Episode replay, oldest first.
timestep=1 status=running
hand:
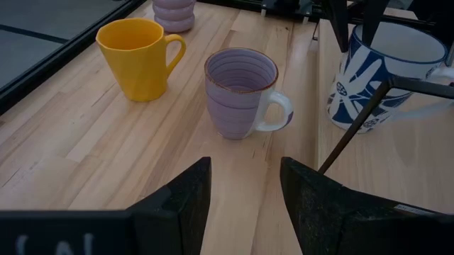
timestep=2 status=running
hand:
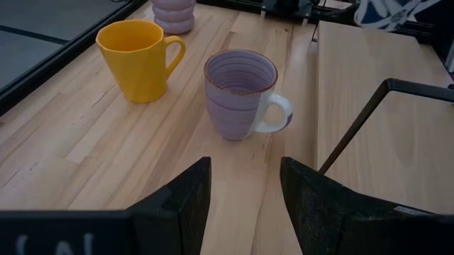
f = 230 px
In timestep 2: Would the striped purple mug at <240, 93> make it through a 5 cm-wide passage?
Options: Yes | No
No
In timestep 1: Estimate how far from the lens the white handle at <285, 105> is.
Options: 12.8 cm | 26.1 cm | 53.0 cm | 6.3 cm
26.1 cm
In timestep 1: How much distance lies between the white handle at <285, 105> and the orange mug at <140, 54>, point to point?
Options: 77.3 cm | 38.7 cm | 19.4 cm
19.4 cm
